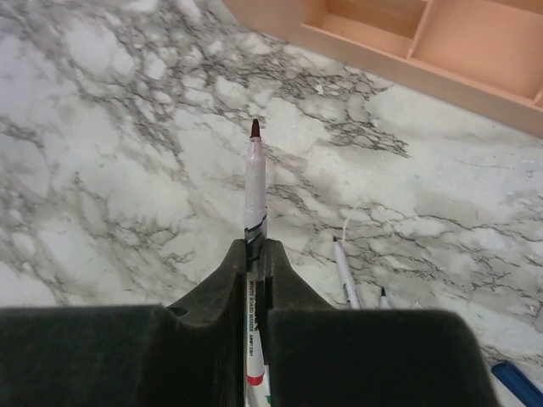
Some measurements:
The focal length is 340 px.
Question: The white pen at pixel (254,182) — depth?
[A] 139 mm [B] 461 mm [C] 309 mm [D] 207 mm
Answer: A

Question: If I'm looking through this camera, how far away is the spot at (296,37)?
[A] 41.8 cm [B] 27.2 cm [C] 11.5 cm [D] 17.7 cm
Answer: B

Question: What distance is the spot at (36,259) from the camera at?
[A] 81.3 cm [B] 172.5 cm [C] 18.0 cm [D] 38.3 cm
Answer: D

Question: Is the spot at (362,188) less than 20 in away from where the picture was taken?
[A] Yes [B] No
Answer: A

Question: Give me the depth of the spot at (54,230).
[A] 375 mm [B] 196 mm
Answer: A

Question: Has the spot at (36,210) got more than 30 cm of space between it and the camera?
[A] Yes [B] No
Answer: A

